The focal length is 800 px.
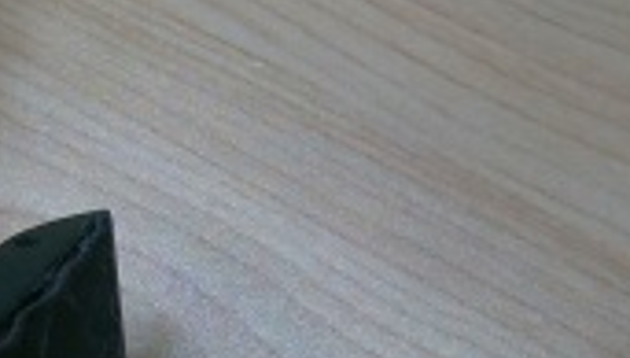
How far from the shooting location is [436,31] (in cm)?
12.8

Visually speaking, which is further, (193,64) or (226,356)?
(193,64)

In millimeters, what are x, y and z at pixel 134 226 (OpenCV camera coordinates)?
(-25, 7, 114)

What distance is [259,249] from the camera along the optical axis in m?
0.11

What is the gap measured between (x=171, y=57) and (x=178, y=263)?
0.04 metres

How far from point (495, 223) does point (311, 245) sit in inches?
1.02

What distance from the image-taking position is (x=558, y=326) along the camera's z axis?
0.10 m

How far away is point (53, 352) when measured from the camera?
0.07 metres

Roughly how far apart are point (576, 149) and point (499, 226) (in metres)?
0.02

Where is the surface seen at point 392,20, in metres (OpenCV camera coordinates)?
(0.013, -0.026, 0.130)

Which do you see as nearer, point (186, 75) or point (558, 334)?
point (558, 334)

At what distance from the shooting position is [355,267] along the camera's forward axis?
109 millimetres

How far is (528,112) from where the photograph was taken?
0.12 m

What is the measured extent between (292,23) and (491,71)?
0.108 feet

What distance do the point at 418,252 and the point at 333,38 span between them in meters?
0.04

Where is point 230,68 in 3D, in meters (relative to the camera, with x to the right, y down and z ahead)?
(-0.013, -0.017, 0.127)

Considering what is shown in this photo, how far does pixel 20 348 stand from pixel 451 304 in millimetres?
56

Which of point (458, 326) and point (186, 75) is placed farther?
point (186, 75)

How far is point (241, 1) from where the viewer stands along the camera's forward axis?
13.4 centimetres

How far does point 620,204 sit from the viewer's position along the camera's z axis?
11.0 cm

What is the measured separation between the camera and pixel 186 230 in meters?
0.11
